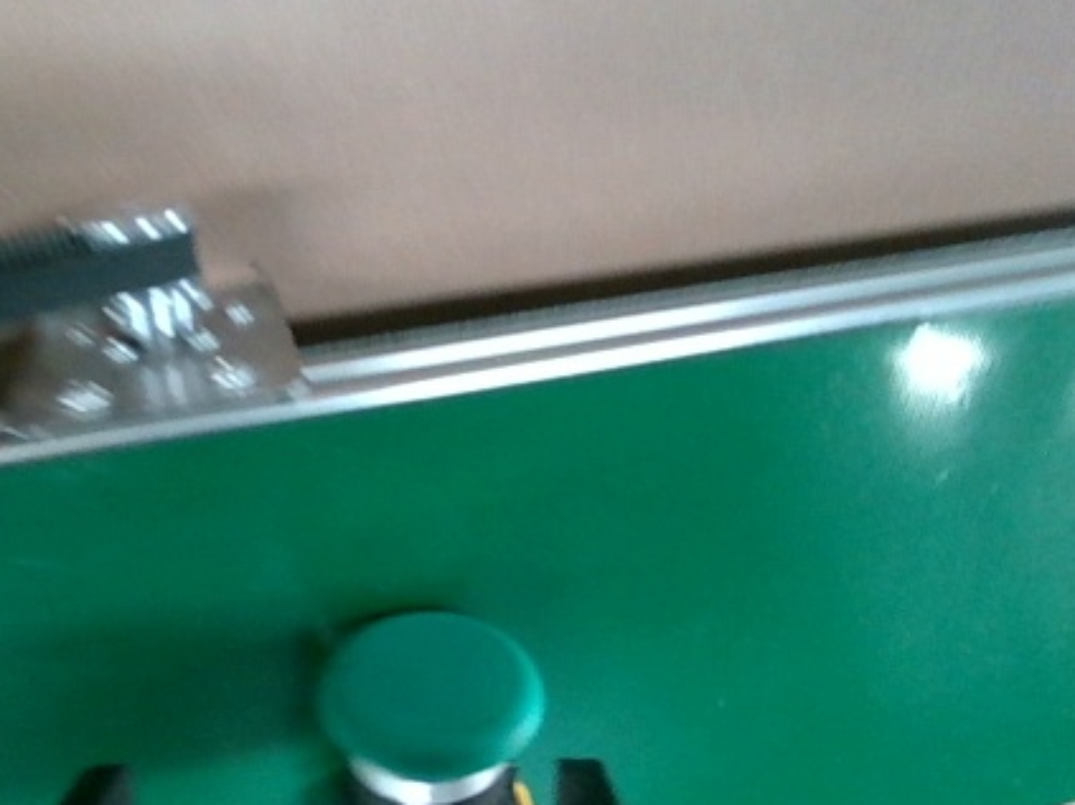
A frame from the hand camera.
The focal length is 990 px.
Question: Do you know how wide the green button is?
Answer: 4.1 centimeters

